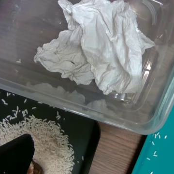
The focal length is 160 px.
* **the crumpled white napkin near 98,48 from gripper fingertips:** 0.145 m
